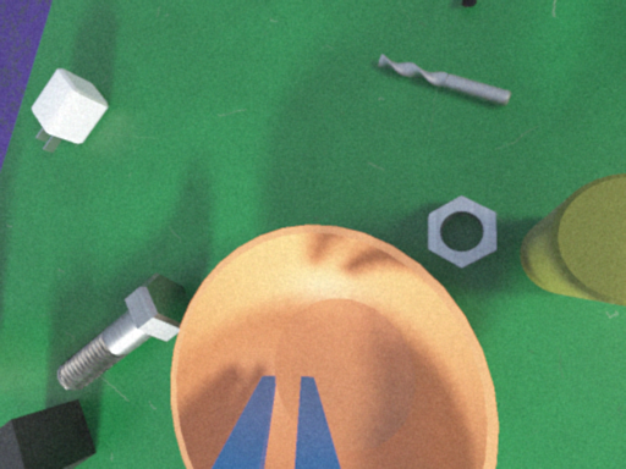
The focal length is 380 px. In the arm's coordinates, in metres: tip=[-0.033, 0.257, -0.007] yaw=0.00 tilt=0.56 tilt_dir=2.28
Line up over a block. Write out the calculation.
Block: pixel (47, 439)
Going straight down, the gripper lands at: (319, 363)
Gap right in the image ≈ -0.159 m
Gap up in the image ≈ -0.054 m
Image right, in the arm's axes = (cos(yaw), sin(yaw)) = (cos(0.00), sin(0.00)) = (1.000, 0.000)
Image up, in the arm's axes = (-sin(yaw), cos(yaw)) = (0.000, 1.000)
Move = gap right × image right + gap up × image up = -0.159 × (1.000, 0.000) + (-0.054) × (0.000, 1.000) = (-0.159, -0.054) m
New position = tip + move = (-0.033, 0.257) + (-0.159, -0.054) = (-0.192, 0.203) m
Length of the move = √((-0.159)² + (-0.054)²) = 0.168 m
Lined up before moving (within 0.02 m)? 0.168 ≥ 0.02, so no
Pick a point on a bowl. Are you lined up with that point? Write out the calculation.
Bowl: pixel (342, 336)
Going straight down, the gripper lands at: (319, 363)
Gap right in the image ≈ 0.012 m
Gap up in the image ≈ 0.014 m
Image right, in the arm's axes = (cos(yaw), sin(yaw)) = (cos(0.00), sin(0.00)) = (1.000, 0.000)
Image up, in the arm's axes = (-sin(yaw), cos(yaw)) = (0.000, 1.000)
Move = gap right × image right + gap up × image up = 0.012 × (1.000, 0.000) + 0.014 × (0.000, 1.000) = (0.012, 0.014) m
New position = tip + move = (-0.033, 0.257) + (0.012, 0.014) = (-0.021, 0.271) m
Length of the move = √(0.012² + 0.014²) = 0.018 m
Lined up (within 0.02 m)? 0.018 < 0.02, so yes
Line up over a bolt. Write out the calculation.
Bolt: pixel (148, 314)
Going straight down, the gripper lands at: (319, 363)
Gap right in the image ≈ -0.082 m
Gap up in the image ≈ 0.021 m
Image right, in the arm's axes = (cos(yaw), sin(yaw)) = (cos(0.00), sin(0.00)) = (1.000, 0.000)
Image up, in the arm's axes = (-sin(yaw), cos(yaw)) = (0.000, 1.000)
Move = gap right × image right + gap up × image up = -0.082 × (1.000, 0.000) + 0.021 × (0.000, 1.000) = (-0.082, 0.021) m
New position = tip + move = (-0.033, 0.257) + (-0.082, 0.021) = (-0.115, 0.278) m
Length of the move = √((-0.082)² + 0.021²) = 0.085 m
Lined up before moving (within 0.02 m)? 0.085 ≥ 0.02, so no
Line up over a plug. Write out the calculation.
Plug: pixel (67, 109)
Going straight down, the gripper lands at: (319, 363)
Gap right in the image ≈ -0.169 m
Gap up in the image ≈ 0.146 m
Image right, in the arm's axes = (cos(yaw), sin(yaw)) = (cos(0.00), sin(0.00)) = (1.000, 0.000)
Image up, in the arm's axes = (-sin(yaw), cos(yaw)) = (0.000, 1.000)
Move = gap right × image right + gap up × image up = -0.169 × (1.000, 0.000) + 0.146 × (0.000, 1.000) = (-0.169, 0.146) m
New position = tip + move = (-0.033, 0.257) + (-0.169, 0.146) = (-0.202, 0.403) m
Length of the move = √((-0.169)² + 0.146²) = 0.223 m
Lined up before moving (within 0.02 m)? 0.223 ≥ 0.02, so no
